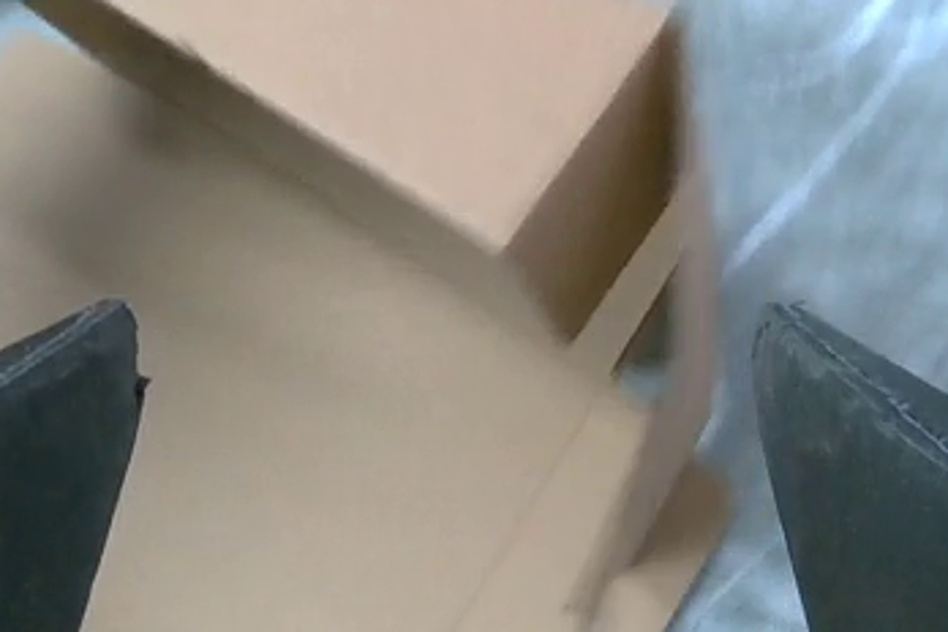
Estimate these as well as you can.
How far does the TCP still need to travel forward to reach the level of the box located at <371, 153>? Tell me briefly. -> About 2.9 inches along the axis.
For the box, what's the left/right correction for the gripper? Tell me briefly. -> 0.7 inches to the left, roughly.
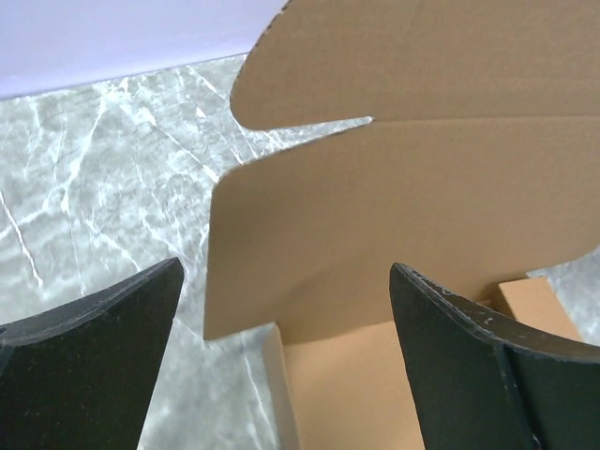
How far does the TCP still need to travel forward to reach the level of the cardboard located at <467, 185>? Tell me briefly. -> About 2.4 inches along the axis.
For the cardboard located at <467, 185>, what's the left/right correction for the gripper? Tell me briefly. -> 3.7 inches to the right, roughly.
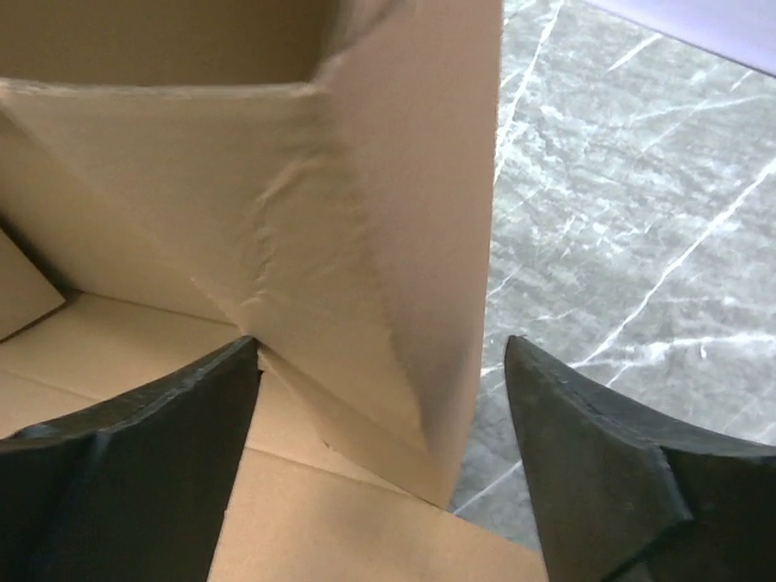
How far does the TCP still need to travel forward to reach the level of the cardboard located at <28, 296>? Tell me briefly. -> About 3.4 inches along the axis.
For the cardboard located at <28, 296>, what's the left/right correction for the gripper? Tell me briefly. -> 8.1 inches to the left, roughly.
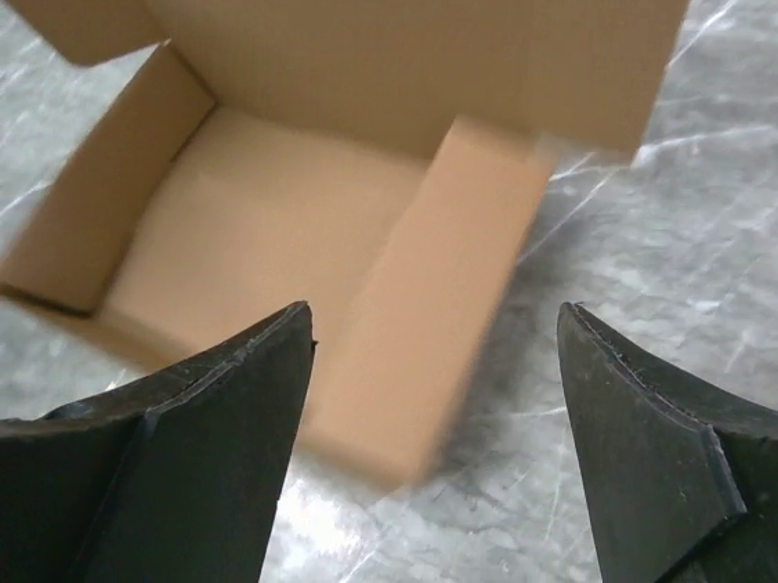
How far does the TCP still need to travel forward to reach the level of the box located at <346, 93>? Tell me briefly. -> About 7.5 inches along the axis.
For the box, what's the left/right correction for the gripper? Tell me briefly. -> 2.3 inches to the left, roughly.
